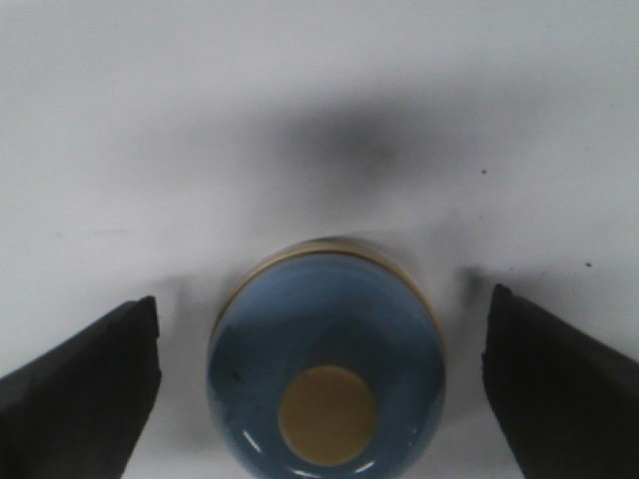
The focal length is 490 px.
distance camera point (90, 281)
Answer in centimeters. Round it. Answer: 14 centimeters.
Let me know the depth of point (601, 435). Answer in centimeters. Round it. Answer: 7 centimeters.
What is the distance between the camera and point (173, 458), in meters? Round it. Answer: 0.14 meters.
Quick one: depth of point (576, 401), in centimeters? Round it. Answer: 8 centimeters.
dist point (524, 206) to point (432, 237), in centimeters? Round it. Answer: 3 centimeters.
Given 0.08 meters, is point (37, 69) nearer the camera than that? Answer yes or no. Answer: No.
